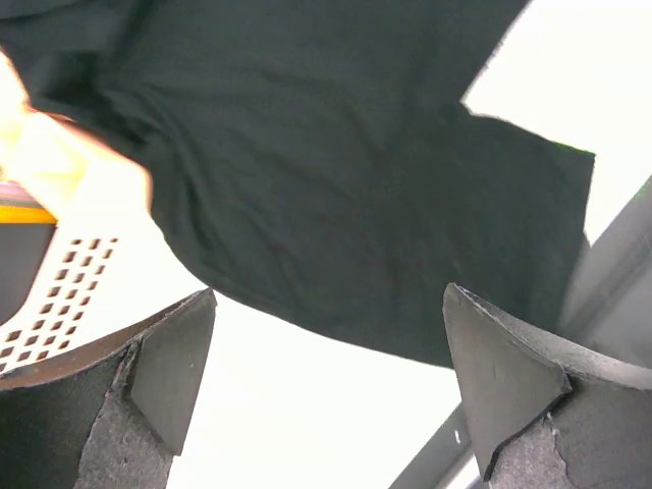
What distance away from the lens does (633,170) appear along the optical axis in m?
0.28

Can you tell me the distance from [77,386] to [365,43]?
1.095 ft

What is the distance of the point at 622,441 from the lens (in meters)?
0.06

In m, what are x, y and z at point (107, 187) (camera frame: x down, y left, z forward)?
(-0.054, 0.210, 0.371)

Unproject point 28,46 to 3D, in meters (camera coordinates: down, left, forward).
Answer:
(-0.228, 0.346, 0.451)

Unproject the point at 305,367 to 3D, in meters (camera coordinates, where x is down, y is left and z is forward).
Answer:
(0.112, 0.025, 0.369)

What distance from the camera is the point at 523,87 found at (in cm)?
29.6

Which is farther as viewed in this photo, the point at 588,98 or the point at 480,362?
the point at 588,98

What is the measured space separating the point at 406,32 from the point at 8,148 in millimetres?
380

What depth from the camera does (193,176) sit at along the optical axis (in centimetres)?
37.6

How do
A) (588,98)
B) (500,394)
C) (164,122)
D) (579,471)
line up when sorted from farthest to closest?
(164,122) > (588,98) > (500,394) > (579,471)

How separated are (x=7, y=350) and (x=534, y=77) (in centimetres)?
52.5

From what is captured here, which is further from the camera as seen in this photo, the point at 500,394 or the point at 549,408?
the point at 500,394

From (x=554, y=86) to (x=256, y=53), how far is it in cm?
25.1

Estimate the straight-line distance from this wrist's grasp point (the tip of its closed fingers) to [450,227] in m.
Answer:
0.20

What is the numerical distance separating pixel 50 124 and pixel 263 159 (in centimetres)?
19.6

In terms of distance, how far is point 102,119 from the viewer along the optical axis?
367mm

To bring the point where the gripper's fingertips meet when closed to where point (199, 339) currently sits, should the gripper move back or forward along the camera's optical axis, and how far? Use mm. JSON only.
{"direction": "back", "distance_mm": 19}

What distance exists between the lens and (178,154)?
380 millimetres

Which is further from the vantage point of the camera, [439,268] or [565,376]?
[439,268]

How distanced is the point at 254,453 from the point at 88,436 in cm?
36.6

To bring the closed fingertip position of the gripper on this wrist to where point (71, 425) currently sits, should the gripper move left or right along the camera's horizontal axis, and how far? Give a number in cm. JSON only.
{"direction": "left", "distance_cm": 4.3}

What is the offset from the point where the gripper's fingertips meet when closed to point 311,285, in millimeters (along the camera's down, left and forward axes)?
(17, 16, 206)

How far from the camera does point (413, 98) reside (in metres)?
0.32

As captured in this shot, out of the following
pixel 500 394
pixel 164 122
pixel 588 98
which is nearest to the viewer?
pixel 500 394

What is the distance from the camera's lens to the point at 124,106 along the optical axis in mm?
383

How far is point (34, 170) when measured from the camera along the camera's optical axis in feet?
1.23
